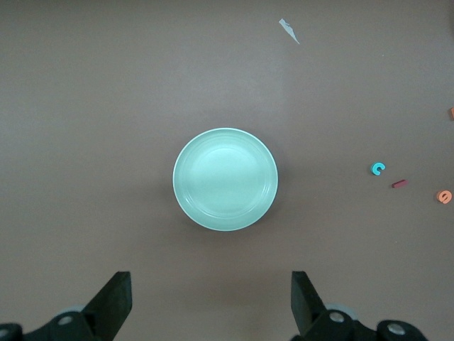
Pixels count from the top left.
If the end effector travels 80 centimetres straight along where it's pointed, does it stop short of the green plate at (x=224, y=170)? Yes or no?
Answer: No.
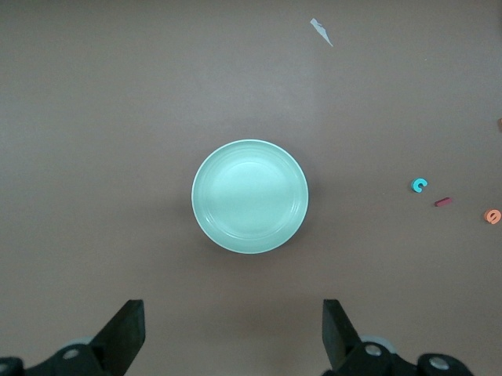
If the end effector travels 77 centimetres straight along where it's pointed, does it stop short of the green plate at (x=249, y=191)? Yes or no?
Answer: No.
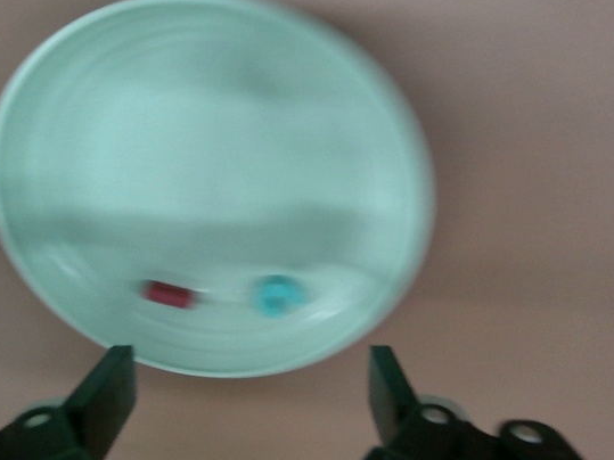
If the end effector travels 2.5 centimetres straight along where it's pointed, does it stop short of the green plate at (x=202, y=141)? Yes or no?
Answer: Yes.
